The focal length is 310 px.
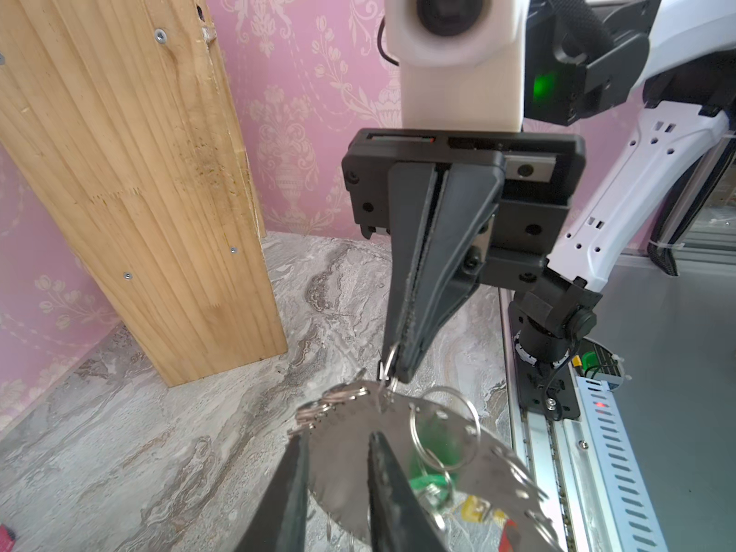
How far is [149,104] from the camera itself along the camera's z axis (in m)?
0.275

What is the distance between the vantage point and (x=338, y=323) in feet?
1.872

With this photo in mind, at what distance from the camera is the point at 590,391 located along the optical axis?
18.30 inches

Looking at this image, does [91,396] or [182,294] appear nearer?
[182,294]

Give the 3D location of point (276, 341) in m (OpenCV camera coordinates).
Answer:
(-0.152, 0.100, 0.501)

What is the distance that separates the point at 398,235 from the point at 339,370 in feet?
1.337

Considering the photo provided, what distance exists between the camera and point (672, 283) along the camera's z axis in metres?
0.623

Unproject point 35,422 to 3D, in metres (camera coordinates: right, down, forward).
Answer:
(-0.513, 0.212, 0.431)

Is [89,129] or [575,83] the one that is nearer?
[575,83]

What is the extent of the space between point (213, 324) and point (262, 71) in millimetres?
544

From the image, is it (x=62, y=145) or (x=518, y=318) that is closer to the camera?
(x=62, y=145)

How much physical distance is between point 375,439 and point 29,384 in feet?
2.270

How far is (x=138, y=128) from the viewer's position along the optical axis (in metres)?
0.282

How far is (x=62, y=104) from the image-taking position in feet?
0.822

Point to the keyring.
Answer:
[340,454]

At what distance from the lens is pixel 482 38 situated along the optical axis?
0.301 ft

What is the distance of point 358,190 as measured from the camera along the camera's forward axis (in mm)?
159

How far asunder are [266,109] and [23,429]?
2.336ft
